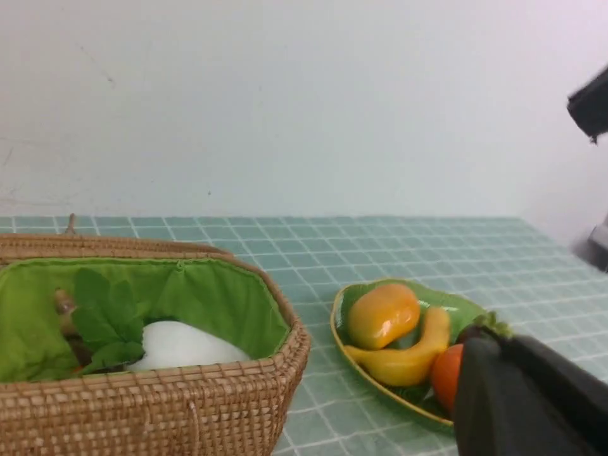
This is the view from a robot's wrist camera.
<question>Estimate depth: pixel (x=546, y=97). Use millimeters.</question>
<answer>It's 1065 mm away.</answer>
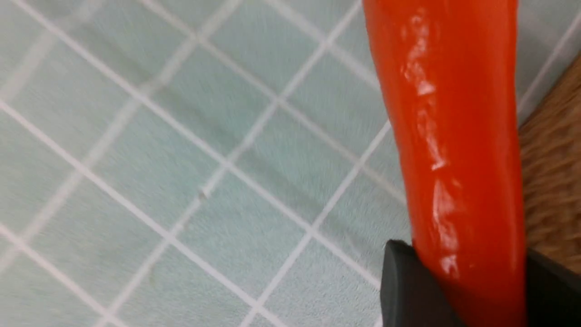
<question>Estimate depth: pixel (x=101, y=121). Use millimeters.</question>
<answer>It's 191 mm away.</answer>
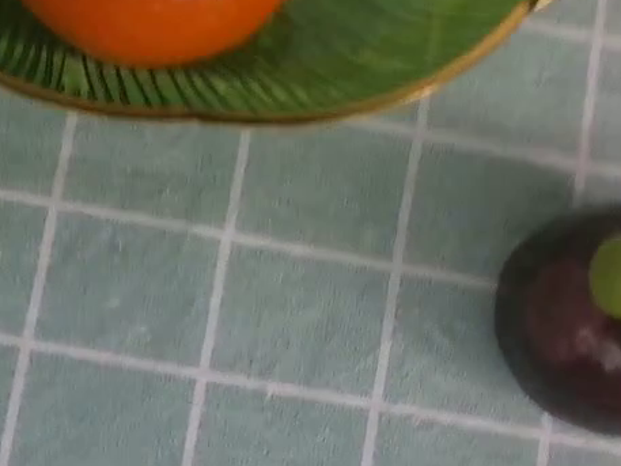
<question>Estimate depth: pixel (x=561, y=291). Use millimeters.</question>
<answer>It's 304 mm away.</answer>
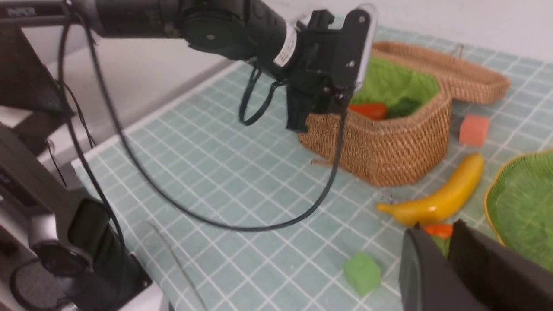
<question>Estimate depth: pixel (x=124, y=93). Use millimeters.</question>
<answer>It's 1119 mm away.</answer>
